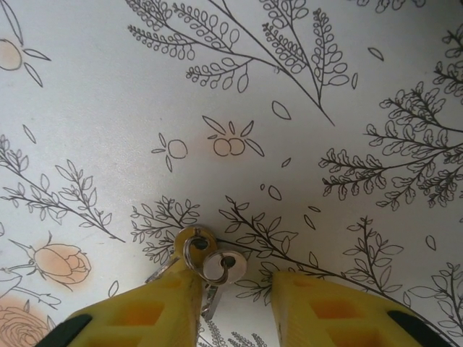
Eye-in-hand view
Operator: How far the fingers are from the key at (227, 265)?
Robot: 10mm
